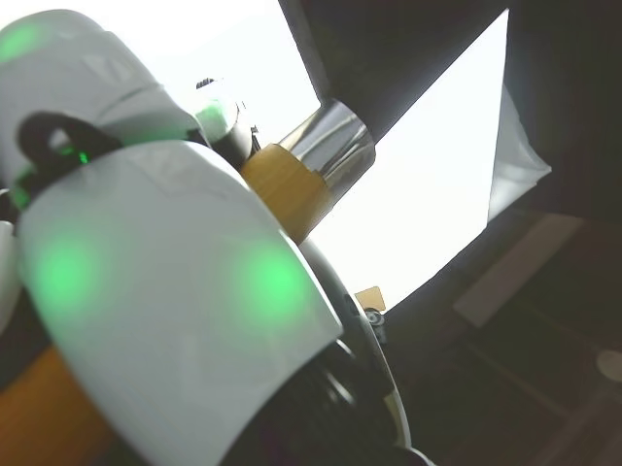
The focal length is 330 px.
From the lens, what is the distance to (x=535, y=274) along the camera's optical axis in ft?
5.959

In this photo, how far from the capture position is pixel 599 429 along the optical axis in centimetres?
144.4

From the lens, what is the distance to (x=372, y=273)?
1.799ft

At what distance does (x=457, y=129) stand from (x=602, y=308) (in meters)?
1.781

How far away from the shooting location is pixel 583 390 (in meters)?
1.531

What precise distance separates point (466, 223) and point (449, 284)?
1406 millimetres

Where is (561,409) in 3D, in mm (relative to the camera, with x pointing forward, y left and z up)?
(1540, -1173, -728)

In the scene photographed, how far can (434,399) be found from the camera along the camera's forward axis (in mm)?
1819

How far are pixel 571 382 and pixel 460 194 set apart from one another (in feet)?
5.269

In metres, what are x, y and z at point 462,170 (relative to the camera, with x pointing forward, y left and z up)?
(0.512, -0.222, 0.147)

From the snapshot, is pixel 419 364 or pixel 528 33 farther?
pixel 419 364

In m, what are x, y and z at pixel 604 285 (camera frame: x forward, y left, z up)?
(1.659, -1.497, -0.128)

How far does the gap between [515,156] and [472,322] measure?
4.652ft

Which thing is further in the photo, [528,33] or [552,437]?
[552,437]

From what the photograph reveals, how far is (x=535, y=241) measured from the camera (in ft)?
5.876

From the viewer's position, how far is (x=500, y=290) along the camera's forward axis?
1.767 metres

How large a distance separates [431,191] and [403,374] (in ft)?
5.389

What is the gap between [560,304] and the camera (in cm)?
172.1

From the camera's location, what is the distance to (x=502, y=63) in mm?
417

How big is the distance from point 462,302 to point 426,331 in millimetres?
274

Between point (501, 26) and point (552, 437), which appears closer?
point (501, 26)
